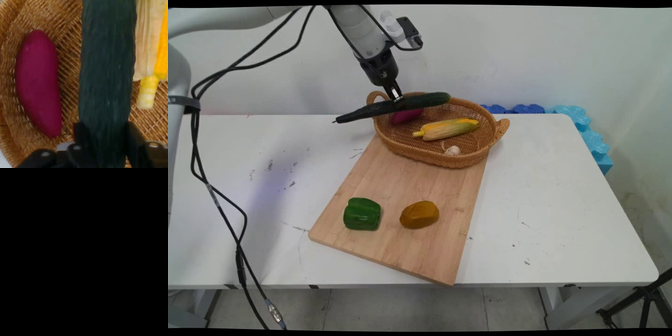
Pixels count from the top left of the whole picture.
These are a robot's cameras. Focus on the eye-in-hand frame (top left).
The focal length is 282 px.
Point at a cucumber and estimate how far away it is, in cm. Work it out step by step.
Pixel: (105, 87)
Edges: (79, 86), (131, 88)
Size in pixels = sqrt((131 - 79)^2 + (88 - 86)^2) = 52 px
Physical size: about 3.3 cm
Distance from the camera = focal length * physical size / size in pixels = 282 * 3.3 / 52 = 17.9 cm
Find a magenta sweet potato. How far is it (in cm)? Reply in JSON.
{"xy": [39, 84], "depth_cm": 29.4}
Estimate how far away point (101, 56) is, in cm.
17.4
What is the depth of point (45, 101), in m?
0.297
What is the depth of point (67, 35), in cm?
33.2
